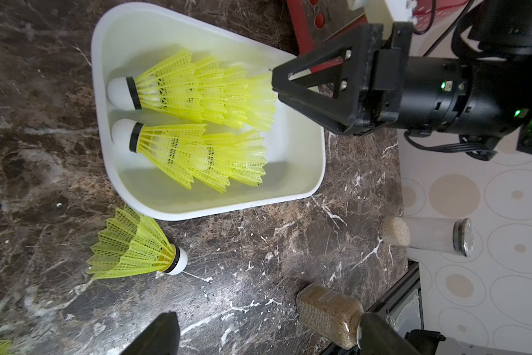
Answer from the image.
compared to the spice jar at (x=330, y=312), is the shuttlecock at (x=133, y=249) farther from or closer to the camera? closer
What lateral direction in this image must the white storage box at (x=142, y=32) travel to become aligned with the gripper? right
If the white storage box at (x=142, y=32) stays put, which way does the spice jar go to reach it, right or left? left
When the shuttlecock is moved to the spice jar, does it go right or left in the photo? right
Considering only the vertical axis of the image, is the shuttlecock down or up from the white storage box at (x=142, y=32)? down
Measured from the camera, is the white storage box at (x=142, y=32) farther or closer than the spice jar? closer
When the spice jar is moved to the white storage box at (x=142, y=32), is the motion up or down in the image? up
